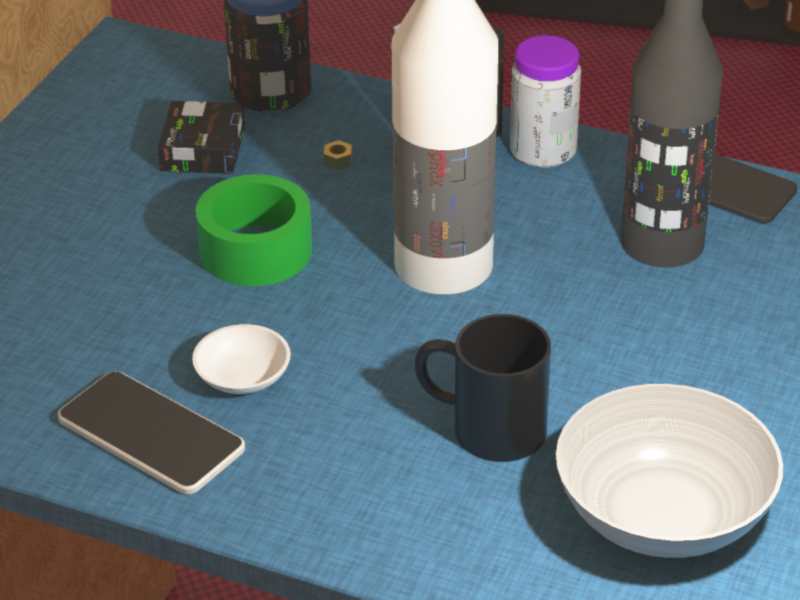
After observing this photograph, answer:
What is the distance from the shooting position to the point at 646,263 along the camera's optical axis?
1.864 metres

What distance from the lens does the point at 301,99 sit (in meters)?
2.057

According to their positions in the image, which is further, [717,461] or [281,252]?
[281,252]

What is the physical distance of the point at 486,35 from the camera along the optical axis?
1702 millimetres

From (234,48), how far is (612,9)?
1920 millimetres

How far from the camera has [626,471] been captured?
5.419ft

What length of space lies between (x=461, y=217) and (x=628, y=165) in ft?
0.525

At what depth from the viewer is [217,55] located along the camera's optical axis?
213.6 centimetres

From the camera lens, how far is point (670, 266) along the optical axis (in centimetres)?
186.1

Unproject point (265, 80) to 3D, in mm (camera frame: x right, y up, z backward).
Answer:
(-130, 213, -2025)

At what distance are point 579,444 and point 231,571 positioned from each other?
28.8 cm

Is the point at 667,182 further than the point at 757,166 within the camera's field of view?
No

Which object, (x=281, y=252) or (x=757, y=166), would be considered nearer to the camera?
(x=281, y=252)

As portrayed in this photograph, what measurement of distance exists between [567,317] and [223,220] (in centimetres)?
32.8

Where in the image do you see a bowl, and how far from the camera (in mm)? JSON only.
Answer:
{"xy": [668, 469], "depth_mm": 1655}

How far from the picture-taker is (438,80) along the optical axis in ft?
5.556

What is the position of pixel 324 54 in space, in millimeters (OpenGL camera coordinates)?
(-136, 441, -3753)

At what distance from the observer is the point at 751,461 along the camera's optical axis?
1.623 metres
